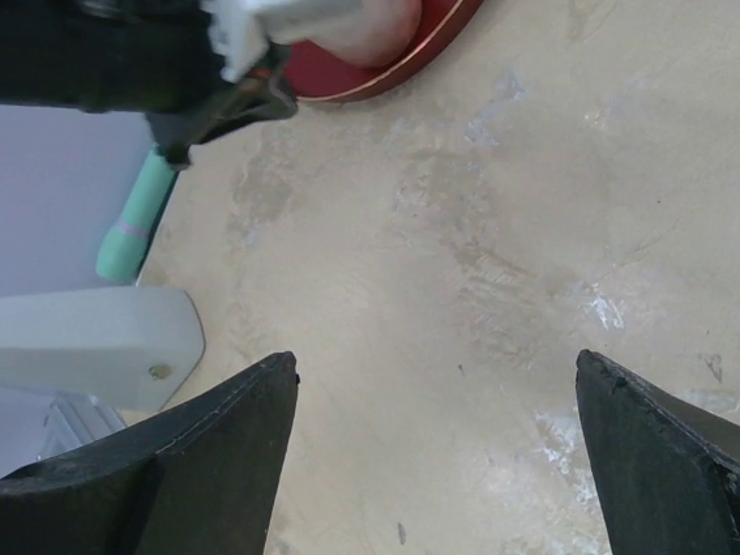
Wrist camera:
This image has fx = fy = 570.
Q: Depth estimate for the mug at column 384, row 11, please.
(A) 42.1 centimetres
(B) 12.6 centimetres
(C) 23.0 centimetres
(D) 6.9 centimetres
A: A
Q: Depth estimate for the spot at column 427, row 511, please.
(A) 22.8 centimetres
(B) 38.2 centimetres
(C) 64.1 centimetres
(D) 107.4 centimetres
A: B
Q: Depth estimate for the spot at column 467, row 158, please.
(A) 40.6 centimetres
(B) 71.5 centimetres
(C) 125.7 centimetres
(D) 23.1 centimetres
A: A
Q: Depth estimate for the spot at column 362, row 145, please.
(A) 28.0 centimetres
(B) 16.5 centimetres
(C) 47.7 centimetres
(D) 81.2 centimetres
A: C
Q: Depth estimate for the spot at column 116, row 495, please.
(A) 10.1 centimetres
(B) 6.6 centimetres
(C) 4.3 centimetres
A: B
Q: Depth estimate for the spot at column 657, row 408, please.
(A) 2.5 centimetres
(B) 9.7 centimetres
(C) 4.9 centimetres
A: B
